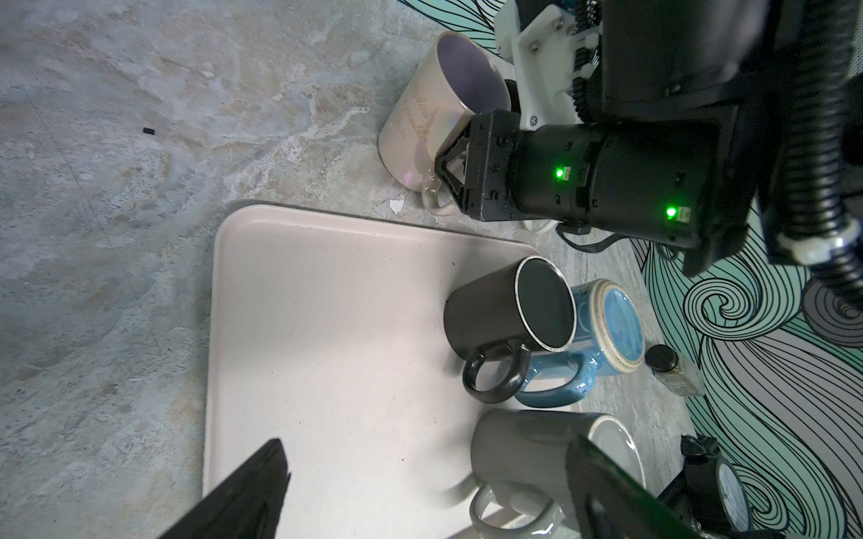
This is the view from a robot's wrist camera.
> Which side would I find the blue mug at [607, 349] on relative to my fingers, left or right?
The blue mug at [607, 349] is positioned to the gripper's right.
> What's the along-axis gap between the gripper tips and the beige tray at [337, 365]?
In the pointing direction, the distance still to close between the jaws and the beige tray is 126 millimetres.
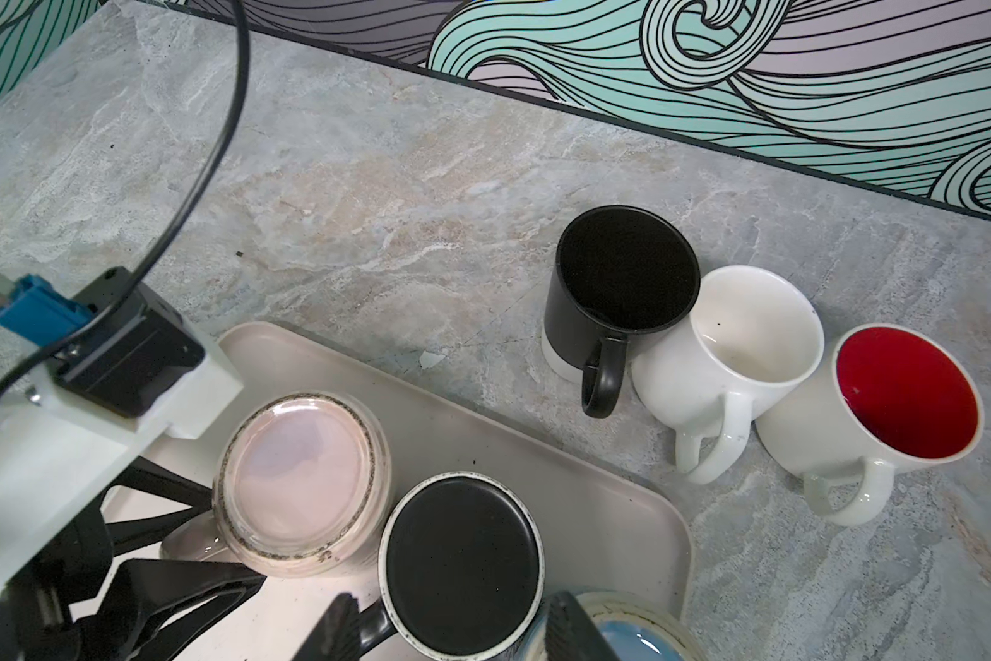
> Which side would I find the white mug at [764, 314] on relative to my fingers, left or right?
The white mug at [764, 314] is positioned to the gripper's right.
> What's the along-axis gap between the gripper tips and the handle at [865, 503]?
In the pointing direction, the distance still to close between the jaws and the handle at [865, 503] is 136 millimetres.
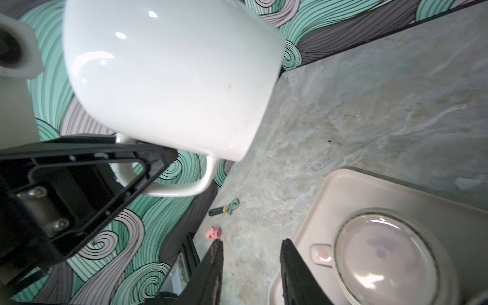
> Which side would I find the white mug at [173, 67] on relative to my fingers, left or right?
The white mug at [173, 67] is positioned to the gripper's left.
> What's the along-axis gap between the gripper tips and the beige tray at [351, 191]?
In the pointing direction, the distance still to close between the jaws and the beige tray is 173 millimetres.
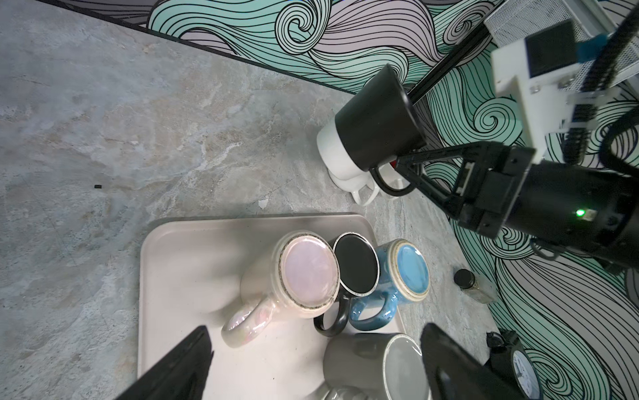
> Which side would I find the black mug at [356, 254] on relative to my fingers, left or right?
The black mug at [356, 254] is positioned to the gripper's right.
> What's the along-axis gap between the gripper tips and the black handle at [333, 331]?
In the pointing direction, the distance still to close between the jaws and the black handle at [333, 331] is 120 millimetres.
